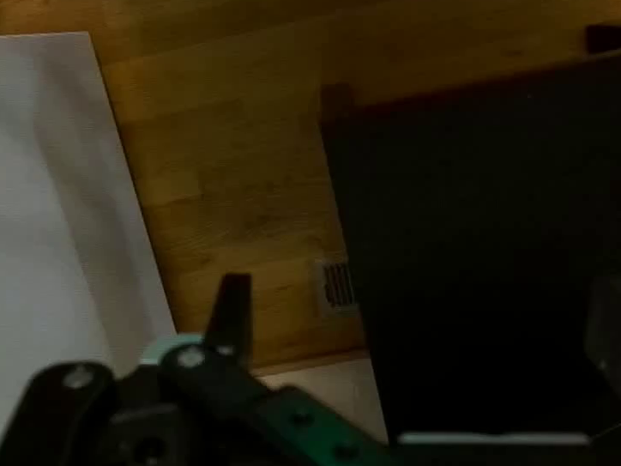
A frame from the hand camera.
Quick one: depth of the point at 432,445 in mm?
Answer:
It's 96mm away.
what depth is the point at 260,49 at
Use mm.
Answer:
It's roughly 910mm from the lens.
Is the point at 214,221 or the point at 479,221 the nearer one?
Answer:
The point at 479,221 is nearer the lens.
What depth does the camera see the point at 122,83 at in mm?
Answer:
Roughly 933mm from the viewpoint.
